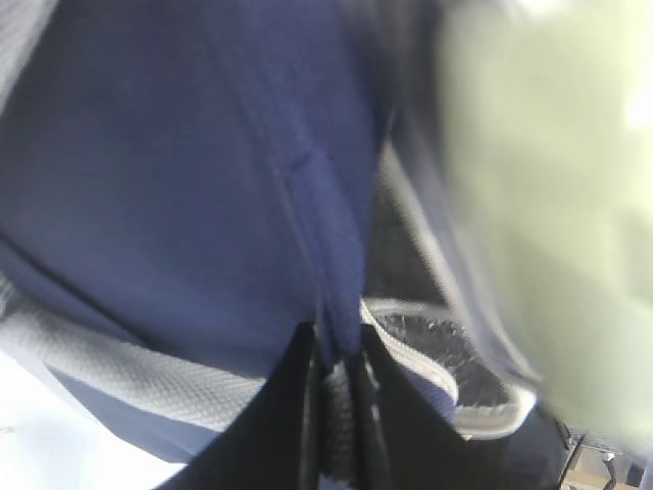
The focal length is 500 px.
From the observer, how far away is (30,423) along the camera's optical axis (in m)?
0.237

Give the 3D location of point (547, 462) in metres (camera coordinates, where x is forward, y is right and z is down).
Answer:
(0.546, 0.238, 0.253)

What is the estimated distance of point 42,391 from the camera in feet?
0.788

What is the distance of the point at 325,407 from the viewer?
0.099m

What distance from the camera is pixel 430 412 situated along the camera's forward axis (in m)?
0.080

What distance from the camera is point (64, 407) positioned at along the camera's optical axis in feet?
0.806

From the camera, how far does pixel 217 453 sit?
0.069 m

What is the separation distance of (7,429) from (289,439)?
222mm

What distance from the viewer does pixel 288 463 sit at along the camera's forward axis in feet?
0.216

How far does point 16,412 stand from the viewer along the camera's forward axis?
23.4 centimetres

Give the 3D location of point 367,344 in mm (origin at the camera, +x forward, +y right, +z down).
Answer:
(104, 9, 24)

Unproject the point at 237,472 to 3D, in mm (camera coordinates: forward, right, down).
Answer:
(64, -11, 31)

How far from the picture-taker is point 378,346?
0.103 meters
